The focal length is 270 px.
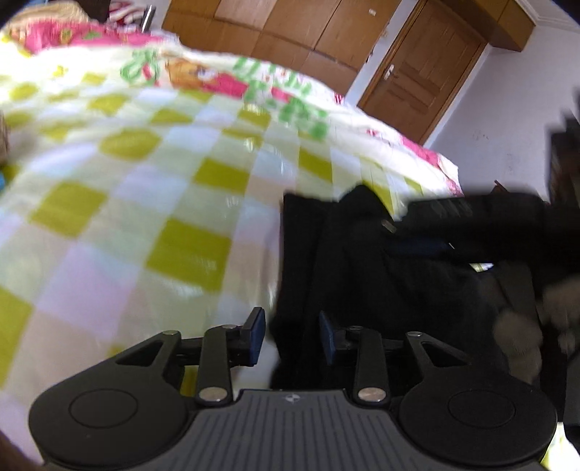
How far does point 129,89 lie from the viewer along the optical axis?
0.324m

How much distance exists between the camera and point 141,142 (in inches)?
9.40

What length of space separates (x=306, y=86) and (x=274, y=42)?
1.248m

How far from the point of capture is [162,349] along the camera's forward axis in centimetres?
8.0

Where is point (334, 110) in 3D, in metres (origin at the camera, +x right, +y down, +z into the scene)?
(0.134, -0.442, 0.759)

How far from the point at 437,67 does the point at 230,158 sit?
2.949m

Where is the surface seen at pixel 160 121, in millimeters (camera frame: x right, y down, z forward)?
(-172, -172, 296)

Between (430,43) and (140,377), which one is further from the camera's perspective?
(430,43)

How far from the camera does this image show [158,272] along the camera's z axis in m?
0.157

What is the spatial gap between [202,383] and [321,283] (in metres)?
0.126

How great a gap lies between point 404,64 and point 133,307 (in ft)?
9.658

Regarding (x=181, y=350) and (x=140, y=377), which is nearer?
(x=140, y=377)

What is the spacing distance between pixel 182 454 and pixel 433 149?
322.7cm

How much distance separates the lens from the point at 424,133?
8.333ft

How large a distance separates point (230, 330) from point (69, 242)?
0.133 metres

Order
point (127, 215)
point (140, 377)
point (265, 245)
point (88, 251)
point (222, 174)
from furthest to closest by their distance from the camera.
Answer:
point (222, 174) > point (265, 245) > point (127, 215) > point (88, 251) > point (140, 377)

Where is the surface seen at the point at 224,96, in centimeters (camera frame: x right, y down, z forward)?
(-11.6, -27.2, 40.8)

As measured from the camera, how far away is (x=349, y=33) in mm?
1516

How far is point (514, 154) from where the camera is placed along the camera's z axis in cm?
150.7

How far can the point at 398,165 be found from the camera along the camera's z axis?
20.35 inches

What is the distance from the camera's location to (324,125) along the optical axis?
47.7 cm

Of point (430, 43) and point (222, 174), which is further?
point (430, 43)

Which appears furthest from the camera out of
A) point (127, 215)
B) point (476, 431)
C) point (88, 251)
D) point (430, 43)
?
point (430, 43)
